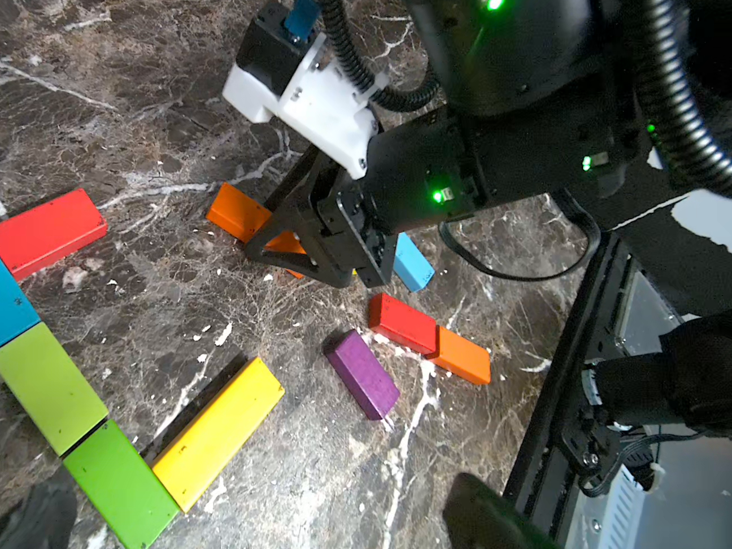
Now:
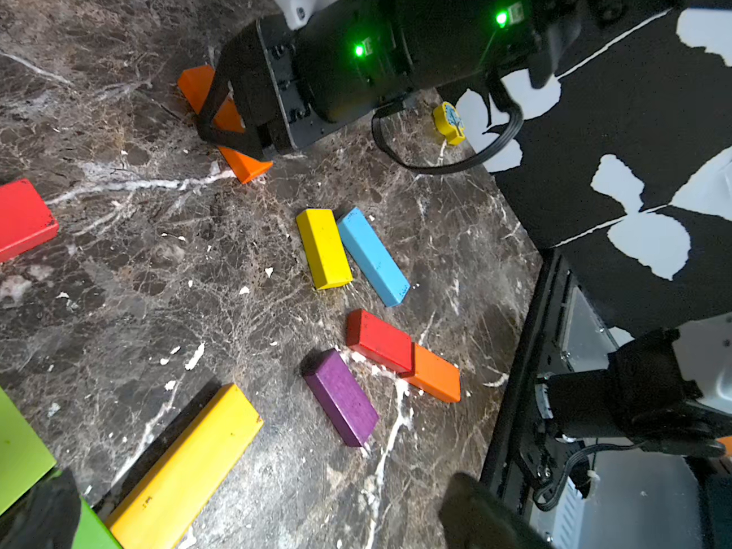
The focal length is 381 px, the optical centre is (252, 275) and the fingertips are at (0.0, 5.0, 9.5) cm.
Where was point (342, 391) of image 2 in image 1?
[362, 367]
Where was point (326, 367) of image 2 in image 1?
[346, 346]
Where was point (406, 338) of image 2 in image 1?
[431, 321]
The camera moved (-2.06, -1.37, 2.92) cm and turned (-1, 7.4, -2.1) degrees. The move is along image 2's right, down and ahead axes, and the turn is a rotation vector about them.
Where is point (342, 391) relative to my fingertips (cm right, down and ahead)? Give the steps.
Same point in image 1: (362, 367)
Lens distortion: small
Corrected for the turn = (362, 367) rotated by (1, -7.4, 2.1) degrees = (307, 361)
Shift in x = 307 - 342 = -35 px
Pixels from centre = 307 - 252 = 55 px
Depth = (focal length × move right - pixels from centre × move ahead) / shift = (381 × (-2.06) - 55 × 2.92) / (-35) = (-784.86 - 160.6) / (-35) = -945.46 / (-35) = 27.0 cm
Right of the camera ≈ 6.4 cm
Down from the camera ≈ 7.7 cm
Offset = (right, down, depth) - fingertips = (6.4, 7.7, 27.0) - (0.0, 5.0, 9.5) = (6.4, 2.7, 17.5) cm
If I closed now, would that point be between the fingertips? no
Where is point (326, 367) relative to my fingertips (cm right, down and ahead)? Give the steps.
Same point in image 1: (346, 346)
Lens distortion: small
Corrected for the turn = (346, 346) rotated by (1, -7.4, 2.1) degrees = (292, 340)
Shift in x = 292 - 326 = -34 px
Pixels from centre = 292 - 252 = 40 px
Depth = (focal length × move right - pixels from centre × move ahead) / shift = (381 × (-2.06) - 40 × 2.92) / (-34) = (-784.86 - 116.8) / (-34) = -901.66 / (-34) = 26.5 cm
Right of the camera ≈ 5.2 cm
Down from the camera ≈ 6.0 cm
Offset = (right, down, depth) - fingertips = (5.2, 6.0, 26.5) - (0.0, 5.0, 9.5) = (5.2, 1.0, 17.0) cm
If I closed now, would that point be between the fingertips? no
